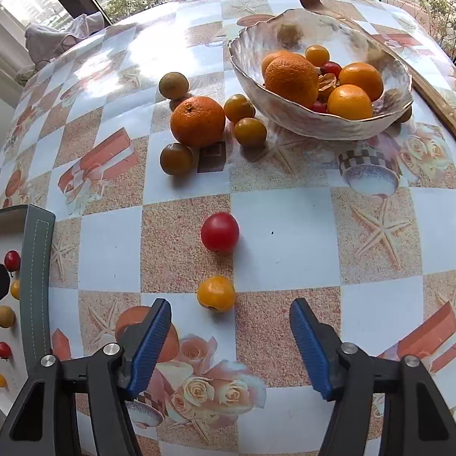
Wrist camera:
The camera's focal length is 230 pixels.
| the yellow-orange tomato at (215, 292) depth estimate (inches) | 5 |
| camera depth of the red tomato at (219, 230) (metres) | 0.13 |
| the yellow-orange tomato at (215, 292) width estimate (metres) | 0.02 |
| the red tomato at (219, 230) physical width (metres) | 0.02 |
